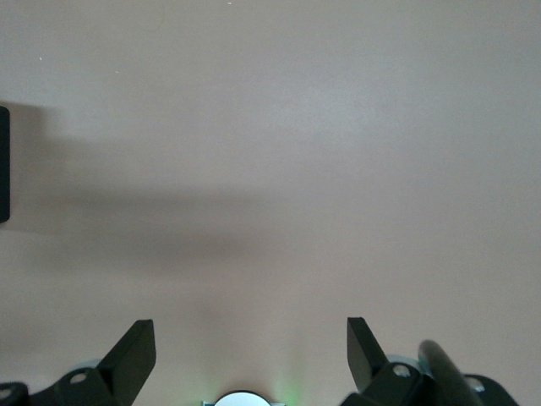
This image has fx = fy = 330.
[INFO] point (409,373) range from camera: 110 millimeters
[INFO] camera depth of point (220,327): 699 millimeters
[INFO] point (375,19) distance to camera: 595 millimeters
